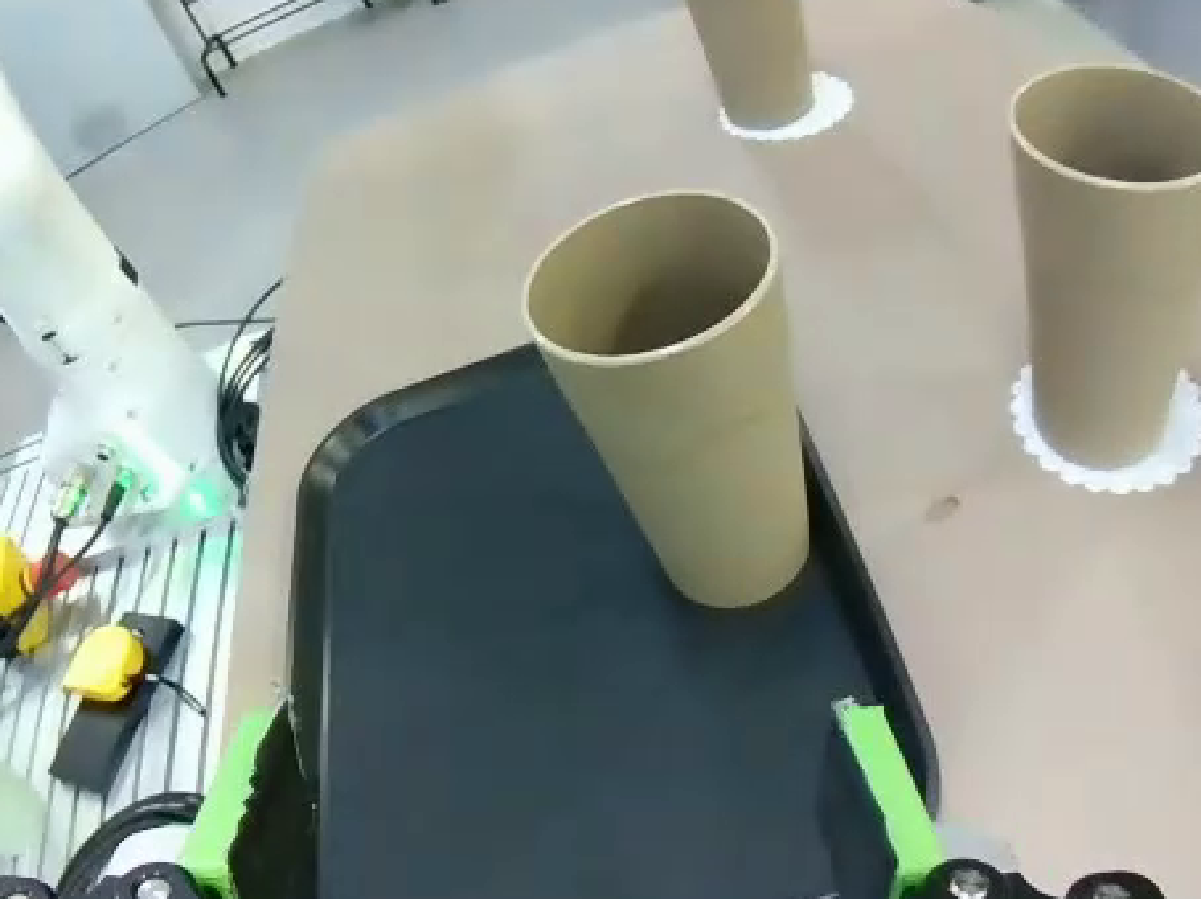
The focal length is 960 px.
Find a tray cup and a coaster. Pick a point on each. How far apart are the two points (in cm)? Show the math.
Tray cup: at (681, 392), depth ≈ 28.6 cm
Coaster: at (1181, 429), depth ≈ 36.8 cm
Offset in the image plane ≈ 24.9 cm
Depth offset = 36.8 - 28.6 = 8.2 cm
Straight-line distance = √(offset in the image plane² + depth offset²) = √(24.9² + 8.2²) = 26.2 cm
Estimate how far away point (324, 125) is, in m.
3.037
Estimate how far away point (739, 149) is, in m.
0.617
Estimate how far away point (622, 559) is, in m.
0.432
